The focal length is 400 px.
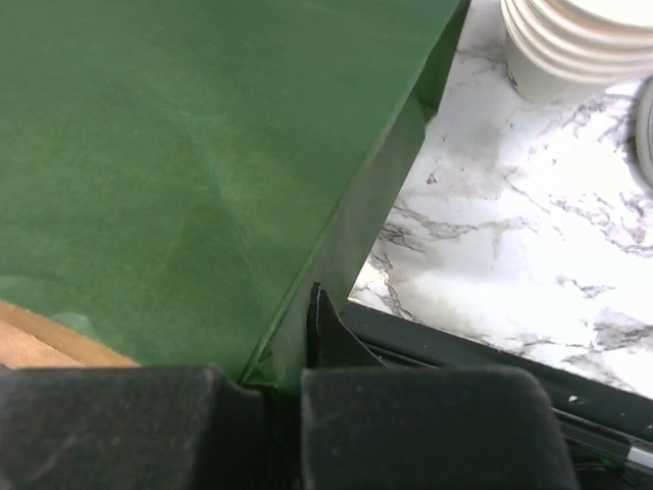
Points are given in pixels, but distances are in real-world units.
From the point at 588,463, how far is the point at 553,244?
5.93 inches

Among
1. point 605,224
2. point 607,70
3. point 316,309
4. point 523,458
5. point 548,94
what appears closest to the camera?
point 523,458

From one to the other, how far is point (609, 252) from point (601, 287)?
2.4 cm

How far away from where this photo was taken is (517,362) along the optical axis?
0.955ft

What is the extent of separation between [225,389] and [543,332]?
0.296 meters

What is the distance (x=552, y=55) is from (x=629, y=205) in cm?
15.6

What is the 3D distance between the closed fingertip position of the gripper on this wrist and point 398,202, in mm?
175

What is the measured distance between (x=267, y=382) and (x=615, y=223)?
27.9cm

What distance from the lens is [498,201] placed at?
283 mm

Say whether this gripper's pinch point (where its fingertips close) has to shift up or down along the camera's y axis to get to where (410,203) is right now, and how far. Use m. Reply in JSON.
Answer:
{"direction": "up", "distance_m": 0.052}

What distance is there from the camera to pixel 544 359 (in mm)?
285

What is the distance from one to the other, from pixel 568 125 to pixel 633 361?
165mm

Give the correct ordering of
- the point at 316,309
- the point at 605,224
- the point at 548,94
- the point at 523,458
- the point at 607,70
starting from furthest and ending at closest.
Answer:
the point at 605,224, the point at 548,94, the point at 607,70, the point at 316,309, the point at 523,458

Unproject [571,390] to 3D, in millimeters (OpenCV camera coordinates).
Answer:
(173, 102, 282)

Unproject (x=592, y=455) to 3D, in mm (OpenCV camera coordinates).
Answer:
(182, 144, 273)

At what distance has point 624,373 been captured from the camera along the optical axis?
269mm

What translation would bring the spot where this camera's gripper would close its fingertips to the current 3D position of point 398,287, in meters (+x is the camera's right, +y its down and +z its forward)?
(0.060, 0.012, 0.164)

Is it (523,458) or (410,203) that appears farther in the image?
(410,203)

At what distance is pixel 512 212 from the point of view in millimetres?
281

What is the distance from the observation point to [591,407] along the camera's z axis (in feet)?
0.921

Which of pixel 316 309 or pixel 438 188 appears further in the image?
pixel 438 188

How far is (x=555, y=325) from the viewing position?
0.918 feet

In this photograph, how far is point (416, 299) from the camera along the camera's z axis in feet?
1.015

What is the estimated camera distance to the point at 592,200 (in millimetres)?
264

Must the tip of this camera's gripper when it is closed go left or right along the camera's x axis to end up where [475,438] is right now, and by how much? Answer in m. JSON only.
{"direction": "right", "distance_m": 0.017}

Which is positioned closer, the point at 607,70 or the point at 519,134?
the point at 607,70

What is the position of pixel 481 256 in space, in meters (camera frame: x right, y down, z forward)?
(0.110, 0.007, 0.291)
